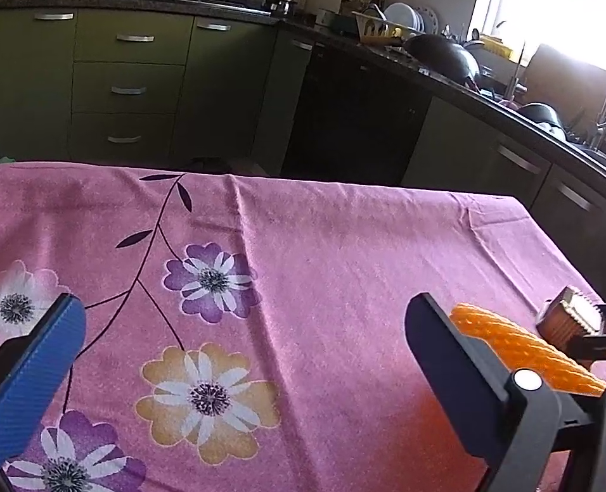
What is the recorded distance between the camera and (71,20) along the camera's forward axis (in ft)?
3.45

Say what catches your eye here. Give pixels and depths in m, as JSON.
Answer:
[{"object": "pink tablecloth", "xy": [343, 232], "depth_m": 0.339}]

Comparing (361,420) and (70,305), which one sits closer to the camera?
(70,305)

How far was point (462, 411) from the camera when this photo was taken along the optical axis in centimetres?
8.3

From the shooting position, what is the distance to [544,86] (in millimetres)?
1136

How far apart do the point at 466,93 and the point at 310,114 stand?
2.257 feet

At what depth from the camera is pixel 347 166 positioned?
135.8 centimetres

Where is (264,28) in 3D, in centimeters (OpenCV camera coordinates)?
(-14.9, -94.5, 151.1)

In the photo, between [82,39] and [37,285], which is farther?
[82,39]

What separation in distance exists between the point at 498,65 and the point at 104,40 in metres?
1.54

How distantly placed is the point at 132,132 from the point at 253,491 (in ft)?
5.28

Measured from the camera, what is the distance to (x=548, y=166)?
785 millimetres

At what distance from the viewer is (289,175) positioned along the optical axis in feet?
5.39

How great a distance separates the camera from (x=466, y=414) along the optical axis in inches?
3.19

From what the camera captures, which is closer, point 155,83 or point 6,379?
point 6,379

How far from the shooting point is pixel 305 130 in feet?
4.95

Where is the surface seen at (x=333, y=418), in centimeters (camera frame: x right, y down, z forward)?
(1.9, 9.5, 19.9)

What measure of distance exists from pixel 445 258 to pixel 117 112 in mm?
1464
